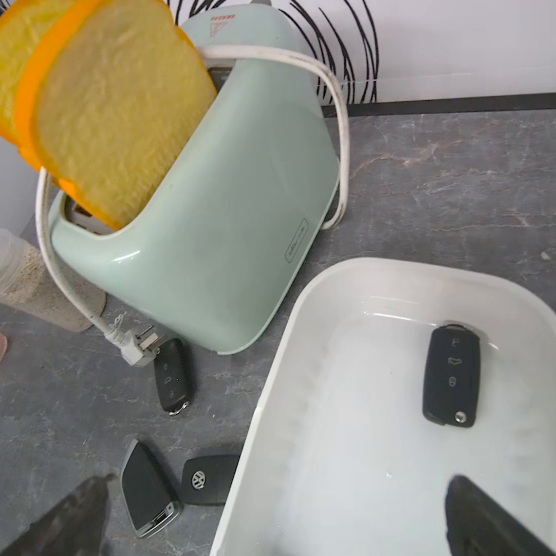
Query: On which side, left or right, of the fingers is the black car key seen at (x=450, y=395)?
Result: right
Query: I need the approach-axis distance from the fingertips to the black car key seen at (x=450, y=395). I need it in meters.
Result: 0.117
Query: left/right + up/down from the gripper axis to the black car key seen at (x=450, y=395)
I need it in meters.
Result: 0.115 to the right, 0.077 down
